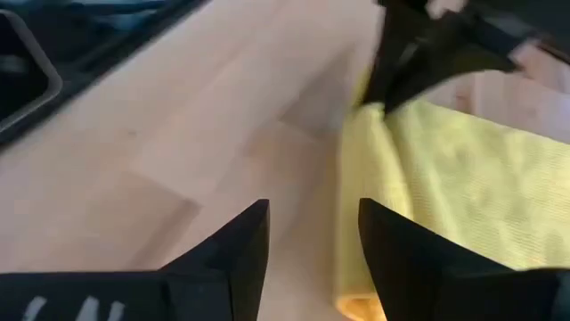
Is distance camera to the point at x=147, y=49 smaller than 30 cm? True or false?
True

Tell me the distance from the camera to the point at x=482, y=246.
15.2 cm

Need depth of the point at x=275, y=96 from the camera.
18.6 cm

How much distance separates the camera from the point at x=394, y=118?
18.5 cm

